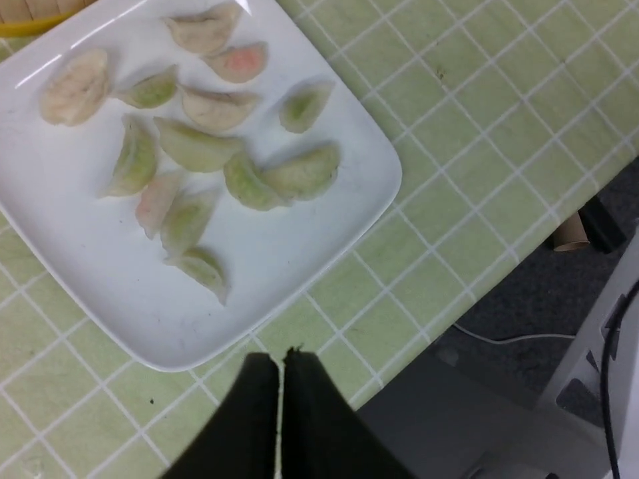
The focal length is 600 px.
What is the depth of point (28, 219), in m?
0.383
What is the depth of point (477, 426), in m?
0.660
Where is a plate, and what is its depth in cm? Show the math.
Location: (43, 163)
Opposite edges: (43, 263), (314, 48)
Size in the image = sqrt((314 - 43)**2 + (263 - 48)**2) = 346 px
Real size ~ 23.8 cm
Distance = focal length * real size / size in the image = 600 * 23.8 / 346 = 41.3 cm
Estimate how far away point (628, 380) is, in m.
0.483
